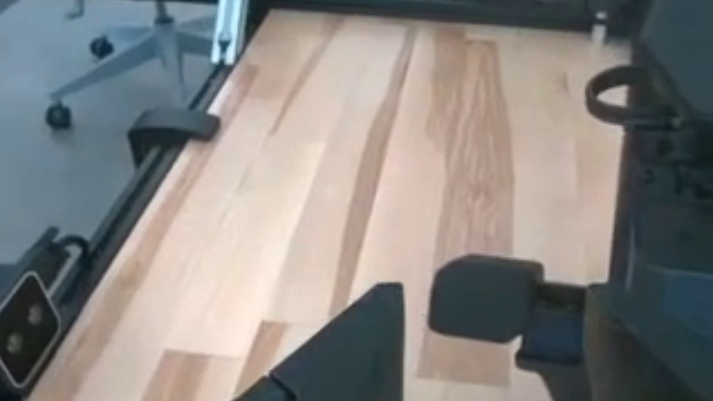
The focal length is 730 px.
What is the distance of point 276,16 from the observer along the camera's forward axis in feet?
2.282

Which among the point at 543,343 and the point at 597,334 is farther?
the point at 543,343

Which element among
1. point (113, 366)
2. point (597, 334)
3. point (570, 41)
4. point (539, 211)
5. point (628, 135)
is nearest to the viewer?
point (597, 334)

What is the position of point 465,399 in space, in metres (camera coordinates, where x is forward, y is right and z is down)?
(0.358, 0.054, 0.098)

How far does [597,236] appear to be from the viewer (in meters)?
0.445

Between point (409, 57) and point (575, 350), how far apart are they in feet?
1.343

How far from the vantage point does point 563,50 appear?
2.082ft

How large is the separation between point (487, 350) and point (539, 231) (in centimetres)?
10.3

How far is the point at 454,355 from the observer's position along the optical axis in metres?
0.379

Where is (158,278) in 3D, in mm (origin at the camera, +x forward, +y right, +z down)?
(431, -112, 45)

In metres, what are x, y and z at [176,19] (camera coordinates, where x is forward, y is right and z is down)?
(2.221, -0.532, -0.544)

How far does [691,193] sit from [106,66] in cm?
216.4

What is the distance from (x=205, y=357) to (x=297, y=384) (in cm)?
32.4

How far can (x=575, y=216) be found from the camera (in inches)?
18.14

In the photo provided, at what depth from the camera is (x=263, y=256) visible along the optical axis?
0.441m

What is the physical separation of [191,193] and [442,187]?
166mm

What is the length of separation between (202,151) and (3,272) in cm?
19.0

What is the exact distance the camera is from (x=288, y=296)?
0.416 meters

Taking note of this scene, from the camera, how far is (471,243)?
0.445 metres

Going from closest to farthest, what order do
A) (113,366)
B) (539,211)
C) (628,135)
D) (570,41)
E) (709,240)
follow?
(709,240)
(628,135)
(113,366)
(539,211)
(570,41)

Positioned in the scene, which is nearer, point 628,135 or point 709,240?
point 709,240

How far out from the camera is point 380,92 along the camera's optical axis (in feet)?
1.911

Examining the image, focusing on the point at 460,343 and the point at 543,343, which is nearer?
the point at 543,343
